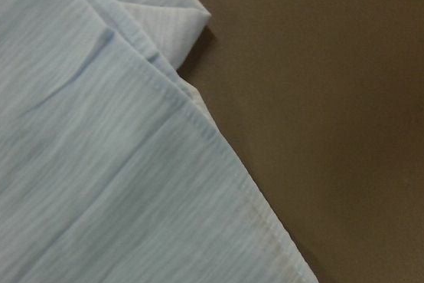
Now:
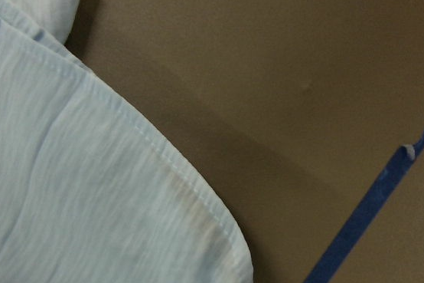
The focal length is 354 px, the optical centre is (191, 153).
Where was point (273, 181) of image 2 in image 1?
[353, 261]
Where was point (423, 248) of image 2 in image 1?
out of view
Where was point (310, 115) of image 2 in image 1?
[401, 206]
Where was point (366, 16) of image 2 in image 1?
out of view
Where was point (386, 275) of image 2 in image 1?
out of view
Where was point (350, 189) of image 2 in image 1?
out of view
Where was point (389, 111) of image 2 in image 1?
out of view
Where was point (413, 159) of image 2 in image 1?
out of view
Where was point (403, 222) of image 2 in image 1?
out of view
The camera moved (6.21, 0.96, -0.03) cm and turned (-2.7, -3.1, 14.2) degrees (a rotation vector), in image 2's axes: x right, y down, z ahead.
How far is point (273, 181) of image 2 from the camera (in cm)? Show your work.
Match in image 1: (353, 261)
Lens distortion: small
Corrected for the turn = (353, 261) rotated by (2.7, 3.1, -14.2) degrees = (395, 200)
Shift in x = 395 - 273 = 122 px
Pixels from centre = 395 - 191 = 204 px
Depth = (focal length · move right - pixels from centre · move ahead) / shift = (354 · 6.21 - 204 · (-0.03)) / 122 = (2198.34 - (-6.12)) / 122 = 2204.46 / 122 = 18.1 cm
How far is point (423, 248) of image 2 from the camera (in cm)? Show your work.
Match in image 1: out of view, so can't triangulate
Depth by eye ≈ 17.3 cm
